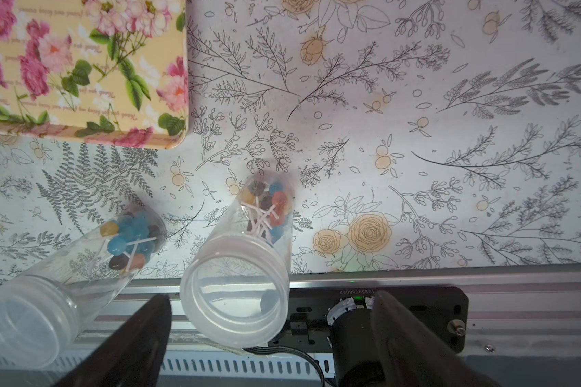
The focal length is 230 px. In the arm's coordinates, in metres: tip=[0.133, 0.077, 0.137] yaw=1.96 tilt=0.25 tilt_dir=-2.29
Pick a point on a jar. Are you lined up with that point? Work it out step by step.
Jar: pixel (247, 257)
Spot straight below the gripper: (276, 271)
Offset right in the image: about -0.016 m
Offset up in the image: about 0.006 m
Image right, in the arm's axes = (cos(yaw), sin(yaw)) = (cos(1.96), sin(1.96)) = (-0.379, 0.925)
Image up, in the arm's axes = (-sin(yaw), cos(yaw)) = (-0.925, -0.379)
Move = offset right * image right + offset up * image up = -0.016 * (-0.379, 0.925) + 0.006 * (-0.925, -0.379) = (0.001, -0.017) m
Target = tip + move = (0.133, 0.077) + (0.001, -0.017) = (0.134, 0.060) m
Length of the move = sqrt(0.001^2 + (-0.017)^2) = 0.017 m
Lined up (within 0.02 m)? 0.017 < 0.02, so yes
